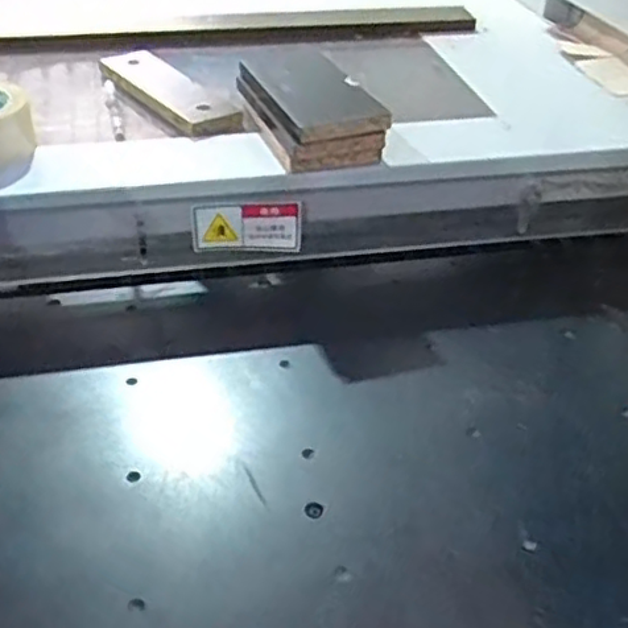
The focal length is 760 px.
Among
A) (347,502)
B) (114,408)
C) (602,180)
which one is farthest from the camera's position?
(602,180)

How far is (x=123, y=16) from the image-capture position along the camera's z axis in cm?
115.1

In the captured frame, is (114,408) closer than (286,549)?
No

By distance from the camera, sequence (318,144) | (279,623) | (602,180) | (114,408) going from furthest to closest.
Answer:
(602,180) > (318,144) > (114,408) > (279,623)

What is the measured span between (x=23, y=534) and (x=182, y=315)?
0.950ft

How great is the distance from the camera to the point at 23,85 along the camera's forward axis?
0.869 metres

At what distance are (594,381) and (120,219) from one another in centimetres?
44.4

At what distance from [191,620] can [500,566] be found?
7.96 inches

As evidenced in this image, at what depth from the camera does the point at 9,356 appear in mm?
738

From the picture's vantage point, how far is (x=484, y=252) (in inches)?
32.75

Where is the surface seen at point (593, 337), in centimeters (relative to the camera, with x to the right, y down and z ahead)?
(26.5, 2.2, 72.9)

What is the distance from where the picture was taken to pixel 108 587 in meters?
0.478

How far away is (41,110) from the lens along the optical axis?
2.810ft

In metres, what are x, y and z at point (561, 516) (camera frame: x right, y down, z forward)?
(0.176, 0.144, 0.548)

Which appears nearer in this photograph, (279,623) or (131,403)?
(279,623)

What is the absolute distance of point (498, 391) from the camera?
651mm

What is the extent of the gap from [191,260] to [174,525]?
11.01 inches

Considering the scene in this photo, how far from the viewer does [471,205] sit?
0.798 meters

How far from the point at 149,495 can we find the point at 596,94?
78.9cm

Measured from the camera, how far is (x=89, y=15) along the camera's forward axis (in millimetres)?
1132

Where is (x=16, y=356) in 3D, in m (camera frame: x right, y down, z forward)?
(-0.289, 0.042, 0.740)

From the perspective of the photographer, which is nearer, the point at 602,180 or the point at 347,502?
the point at 347,502

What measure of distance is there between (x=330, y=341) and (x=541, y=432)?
24.8cm
